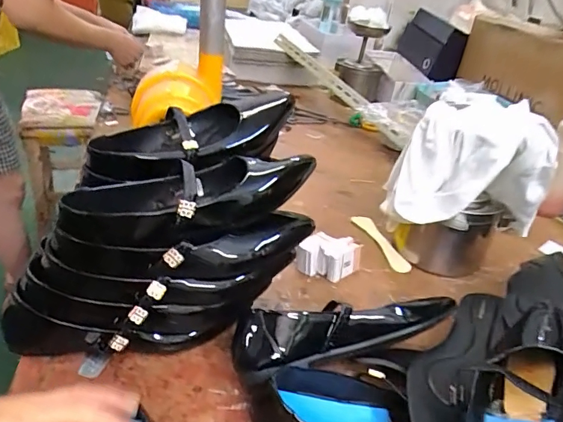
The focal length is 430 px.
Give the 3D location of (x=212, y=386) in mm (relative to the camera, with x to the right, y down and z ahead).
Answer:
(-67, 170, 421)

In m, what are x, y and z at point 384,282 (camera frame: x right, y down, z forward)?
(0.143, 0.100, 0.601)

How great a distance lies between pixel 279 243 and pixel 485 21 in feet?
3.438

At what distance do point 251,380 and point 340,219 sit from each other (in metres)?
0.387

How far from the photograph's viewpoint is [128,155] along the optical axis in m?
0.441

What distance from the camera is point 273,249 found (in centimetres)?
43.0

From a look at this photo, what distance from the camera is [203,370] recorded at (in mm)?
437

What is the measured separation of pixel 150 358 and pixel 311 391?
16.6 centimetres

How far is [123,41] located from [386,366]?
1084 millimetres

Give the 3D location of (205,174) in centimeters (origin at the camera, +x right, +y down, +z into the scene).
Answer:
(-8.0, -3.8, 45.7)

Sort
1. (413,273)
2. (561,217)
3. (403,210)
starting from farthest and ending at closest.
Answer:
(561,217)
(413,273)
(403,210)

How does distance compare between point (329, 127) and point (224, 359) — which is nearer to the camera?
point (224, 359)

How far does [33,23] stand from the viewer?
0.988 meters

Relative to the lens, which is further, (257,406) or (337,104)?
(337,104)

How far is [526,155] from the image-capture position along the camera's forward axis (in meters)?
0.511

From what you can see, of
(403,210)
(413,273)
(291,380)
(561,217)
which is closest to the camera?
(291,380)

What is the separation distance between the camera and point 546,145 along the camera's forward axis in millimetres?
519

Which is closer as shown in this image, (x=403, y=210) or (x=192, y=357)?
(x=192, y=357)

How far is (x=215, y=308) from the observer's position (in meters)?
0.440

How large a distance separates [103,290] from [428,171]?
396mm

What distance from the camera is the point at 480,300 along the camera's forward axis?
0.518 m

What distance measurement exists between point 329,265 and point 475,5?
3.482 ft

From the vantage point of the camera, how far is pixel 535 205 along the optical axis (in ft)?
1.826
